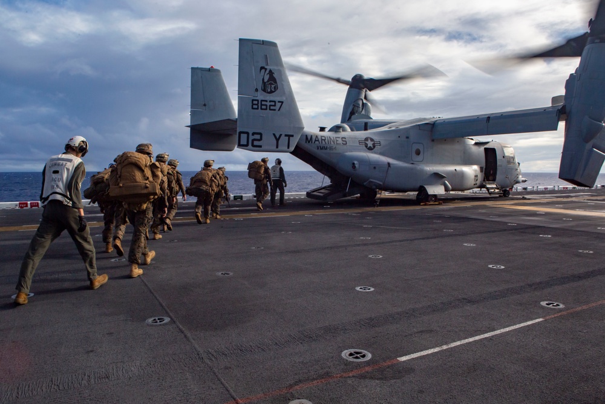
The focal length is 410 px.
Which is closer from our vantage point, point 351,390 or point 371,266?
point 351,390

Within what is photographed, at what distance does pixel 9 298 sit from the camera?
16.1 ft

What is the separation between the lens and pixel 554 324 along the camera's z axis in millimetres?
4066

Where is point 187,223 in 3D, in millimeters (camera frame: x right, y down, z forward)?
(-3459, 639, 12219)

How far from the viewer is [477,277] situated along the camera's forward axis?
5.90m

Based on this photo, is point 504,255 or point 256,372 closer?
point 256,372

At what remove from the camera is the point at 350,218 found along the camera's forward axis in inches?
521

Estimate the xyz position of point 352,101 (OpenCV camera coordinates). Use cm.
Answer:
(293, -590, 2380)

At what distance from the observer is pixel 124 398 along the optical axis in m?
2.72

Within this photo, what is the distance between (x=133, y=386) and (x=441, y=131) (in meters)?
18.7

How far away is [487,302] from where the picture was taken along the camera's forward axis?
4773 millimetres

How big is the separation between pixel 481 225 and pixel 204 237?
765 centimetres

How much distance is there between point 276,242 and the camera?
8.80 metres

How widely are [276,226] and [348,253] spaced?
4027mm

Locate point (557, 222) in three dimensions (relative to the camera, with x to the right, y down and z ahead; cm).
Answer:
(765, 62, 1216)

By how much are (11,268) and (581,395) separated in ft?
24.8

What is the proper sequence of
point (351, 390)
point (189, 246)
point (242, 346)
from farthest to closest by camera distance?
point (189, 246) > point (242, 346) > point (351, 390)

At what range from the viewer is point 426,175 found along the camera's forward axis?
18.8 meters

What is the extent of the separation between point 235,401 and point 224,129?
47.0ft

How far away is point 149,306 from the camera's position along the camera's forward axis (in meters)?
4.60

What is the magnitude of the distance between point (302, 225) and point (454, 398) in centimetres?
893

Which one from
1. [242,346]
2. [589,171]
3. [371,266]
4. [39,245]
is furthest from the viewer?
[589,171]

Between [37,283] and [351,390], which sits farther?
[37,283]
